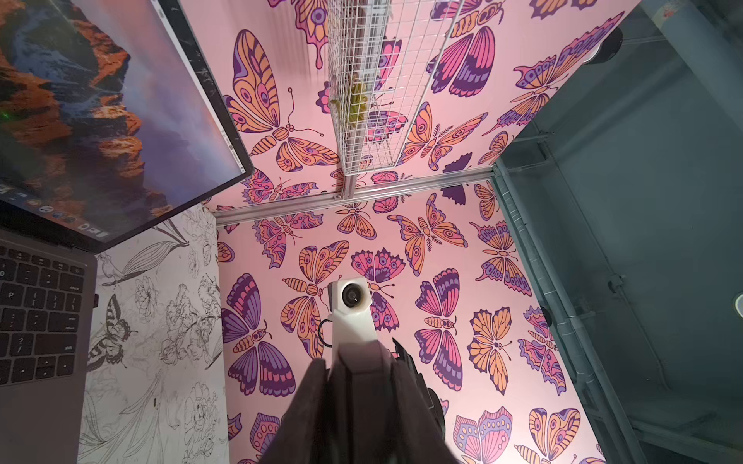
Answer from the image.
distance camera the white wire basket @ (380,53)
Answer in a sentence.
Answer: Measured from the camera, the white wire basket @ (380,53) is 44.6 cm away.
